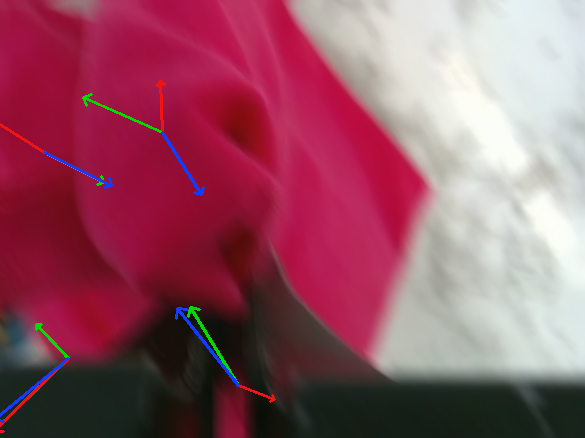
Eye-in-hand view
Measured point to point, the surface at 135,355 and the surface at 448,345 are 30.9cm apart.
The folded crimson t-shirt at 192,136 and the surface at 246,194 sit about 1.3cm from each other.
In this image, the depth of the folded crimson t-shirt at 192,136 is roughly 9.2cm.
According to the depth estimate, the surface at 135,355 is 7.7cm from the camera.
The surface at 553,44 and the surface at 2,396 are 33.9cm apart.
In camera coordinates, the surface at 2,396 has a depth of 3.2cm.
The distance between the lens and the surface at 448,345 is 35.8cm.
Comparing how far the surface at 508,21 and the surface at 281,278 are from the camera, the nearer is the surface at 281,278.
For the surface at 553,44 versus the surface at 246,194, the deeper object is the surface at 553,44.
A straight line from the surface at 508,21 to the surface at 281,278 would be 25.5cm long.
